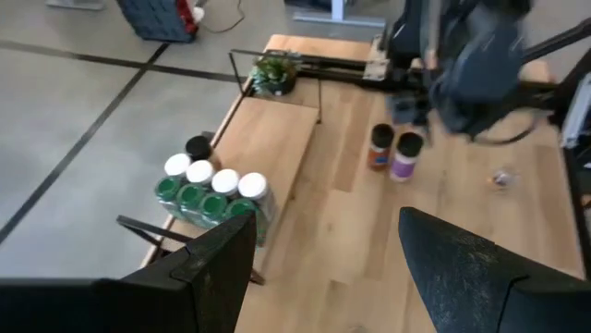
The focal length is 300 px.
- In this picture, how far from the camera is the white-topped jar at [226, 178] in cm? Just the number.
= 49.0
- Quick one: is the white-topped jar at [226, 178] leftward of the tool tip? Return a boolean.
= true
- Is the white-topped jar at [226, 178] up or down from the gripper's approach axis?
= down
